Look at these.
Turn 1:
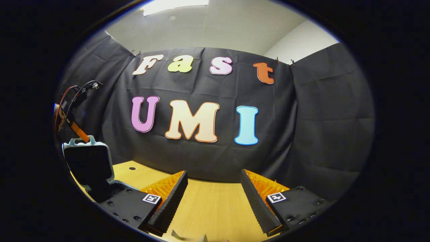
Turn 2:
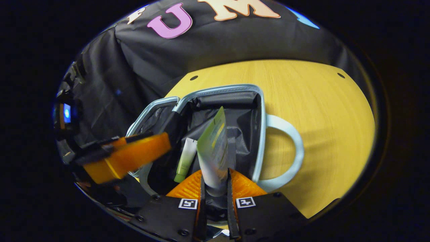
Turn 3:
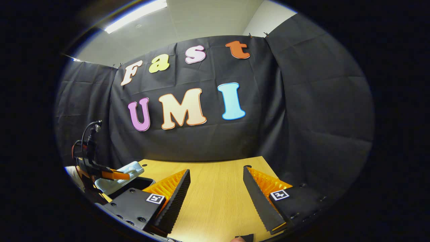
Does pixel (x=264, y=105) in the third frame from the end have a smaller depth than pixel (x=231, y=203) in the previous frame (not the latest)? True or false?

false

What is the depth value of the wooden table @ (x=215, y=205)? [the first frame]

15.8 inches

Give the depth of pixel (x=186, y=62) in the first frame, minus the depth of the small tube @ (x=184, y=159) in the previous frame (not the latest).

21.9 inches

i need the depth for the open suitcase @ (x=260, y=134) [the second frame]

6.2 inches

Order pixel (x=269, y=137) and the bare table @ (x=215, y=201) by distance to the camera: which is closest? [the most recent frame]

the bare table @ (x=215, y=201)

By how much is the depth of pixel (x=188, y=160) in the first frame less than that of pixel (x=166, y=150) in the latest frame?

4.6 inches

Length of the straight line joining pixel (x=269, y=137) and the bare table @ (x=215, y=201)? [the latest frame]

25.9 inches

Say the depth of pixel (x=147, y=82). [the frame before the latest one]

23.4 inches

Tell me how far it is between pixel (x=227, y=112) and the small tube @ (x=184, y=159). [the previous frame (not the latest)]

7.1 inches

